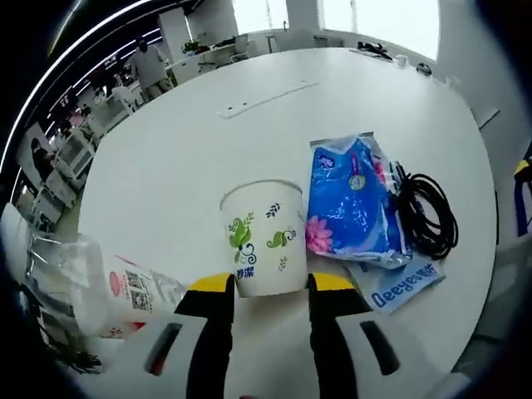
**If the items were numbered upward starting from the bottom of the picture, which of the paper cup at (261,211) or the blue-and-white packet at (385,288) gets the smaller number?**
the blue-and-white packet

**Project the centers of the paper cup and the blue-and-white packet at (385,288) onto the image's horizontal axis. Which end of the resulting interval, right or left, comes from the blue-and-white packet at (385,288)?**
right

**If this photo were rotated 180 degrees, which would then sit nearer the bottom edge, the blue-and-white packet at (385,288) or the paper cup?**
the paper cup

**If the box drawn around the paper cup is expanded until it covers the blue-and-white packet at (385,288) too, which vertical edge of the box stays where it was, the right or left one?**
left

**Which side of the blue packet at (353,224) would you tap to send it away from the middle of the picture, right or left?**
left

